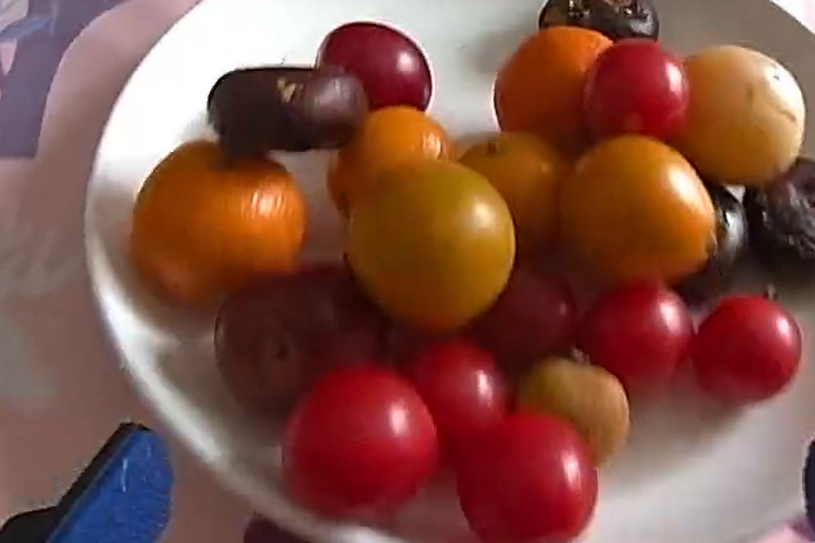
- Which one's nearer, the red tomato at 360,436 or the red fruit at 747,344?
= red tomato
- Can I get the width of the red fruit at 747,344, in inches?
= 1.2
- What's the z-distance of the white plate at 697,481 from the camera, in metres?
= 0.184
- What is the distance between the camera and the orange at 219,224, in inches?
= 7.3
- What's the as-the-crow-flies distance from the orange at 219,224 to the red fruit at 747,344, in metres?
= 0.136
